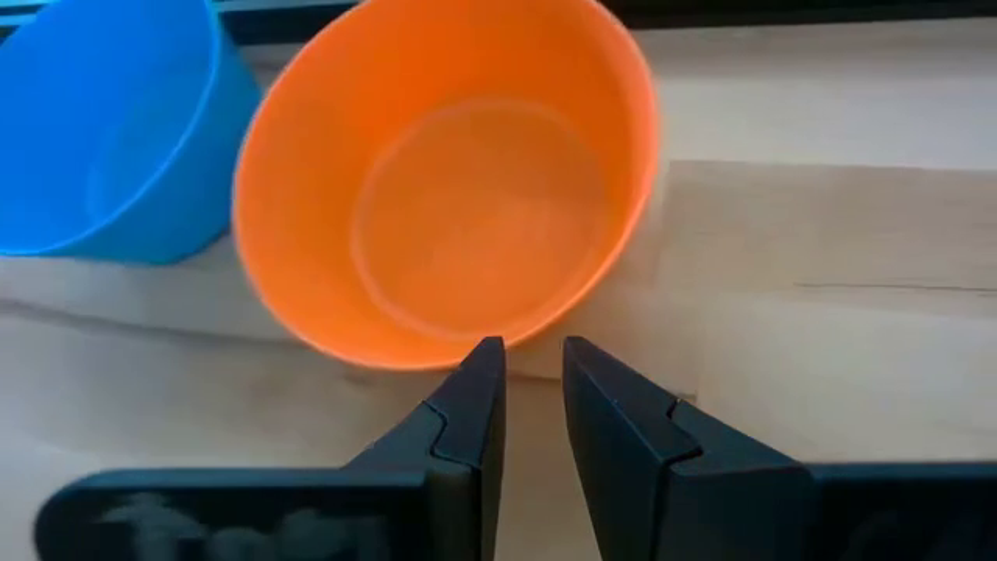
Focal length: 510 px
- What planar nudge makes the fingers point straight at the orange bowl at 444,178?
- 29 millimetres left, 25 millimetres up
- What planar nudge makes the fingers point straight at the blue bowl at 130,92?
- 169 millimetres left, 54 millimetres up
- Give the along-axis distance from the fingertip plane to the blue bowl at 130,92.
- about 135 millimetres
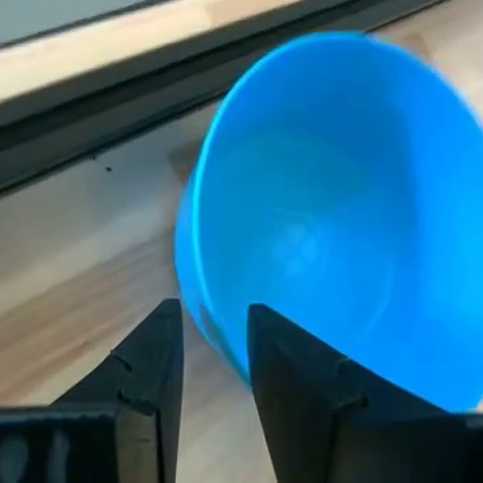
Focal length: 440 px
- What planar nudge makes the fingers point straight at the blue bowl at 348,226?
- 56 millimetres right, 4 millimetres up
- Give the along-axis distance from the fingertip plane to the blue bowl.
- about 68 millimetres
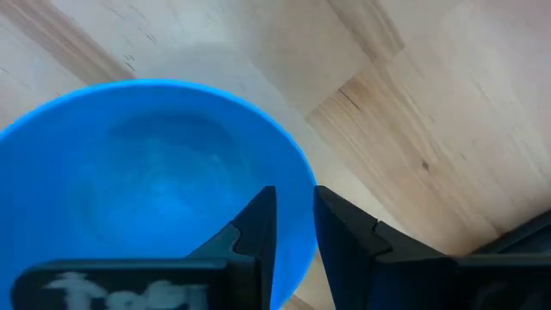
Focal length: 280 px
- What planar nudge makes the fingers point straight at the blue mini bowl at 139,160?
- 74 millimetres left, 6 millimetres up
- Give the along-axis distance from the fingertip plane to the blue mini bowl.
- about 27 millimetres
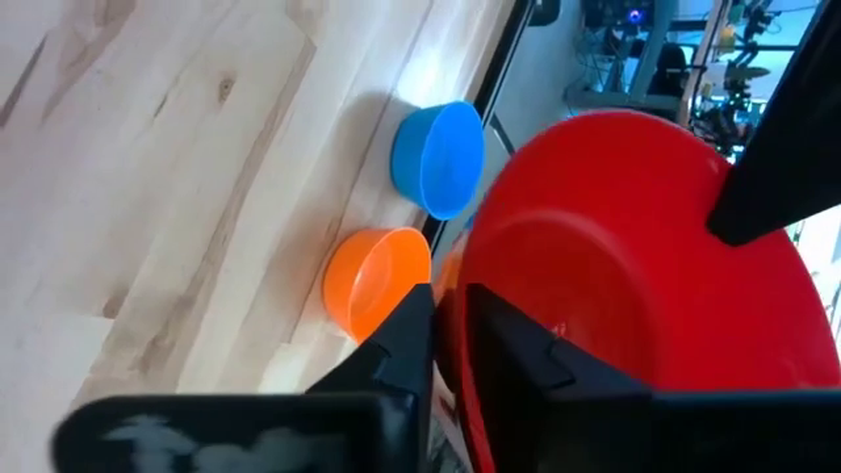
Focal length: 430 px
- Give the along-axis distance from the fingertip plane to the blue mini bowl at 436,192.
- about 353 millimetres
